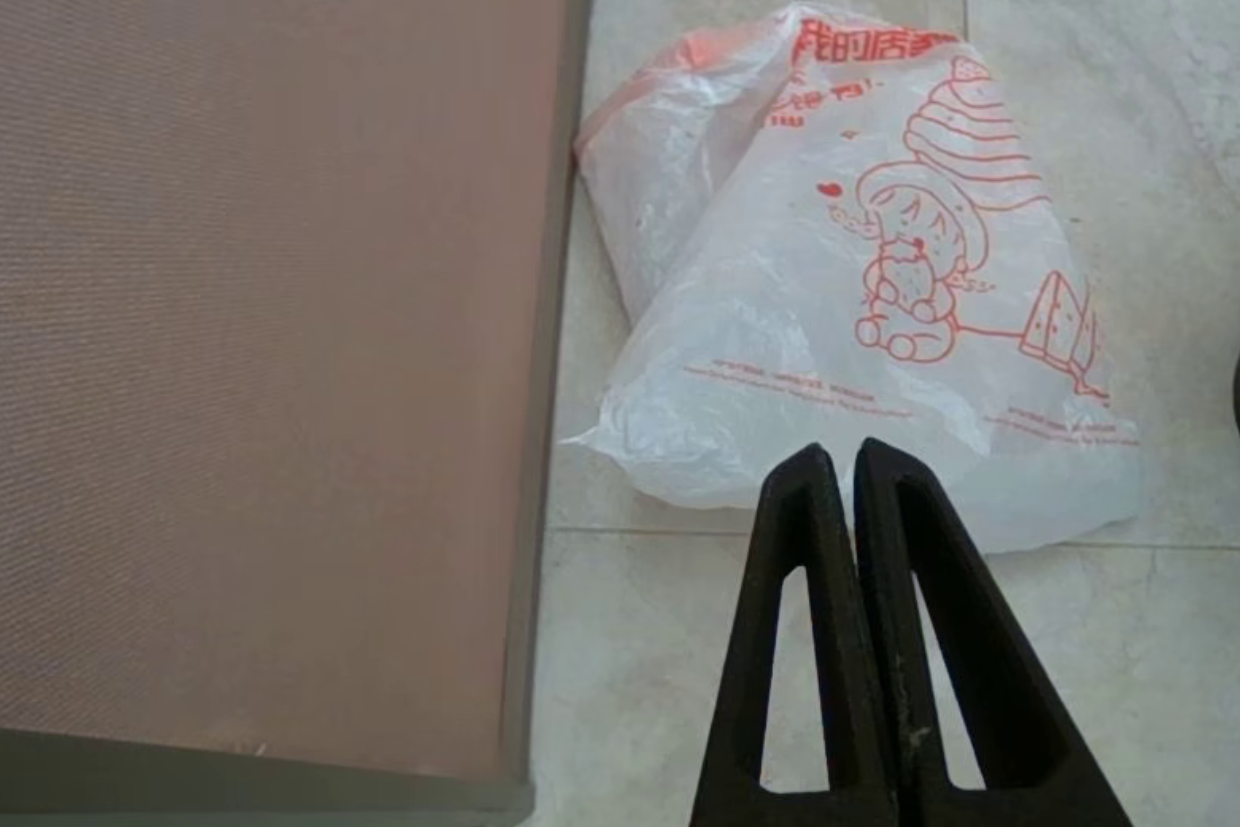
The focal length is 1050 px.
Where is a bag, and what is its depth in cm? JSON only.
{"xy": [856, 293], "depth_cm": 61.8}
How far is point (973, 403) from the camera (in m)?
0.624
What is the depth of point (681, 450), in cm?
52.2
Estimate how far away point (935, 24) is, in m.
0.870
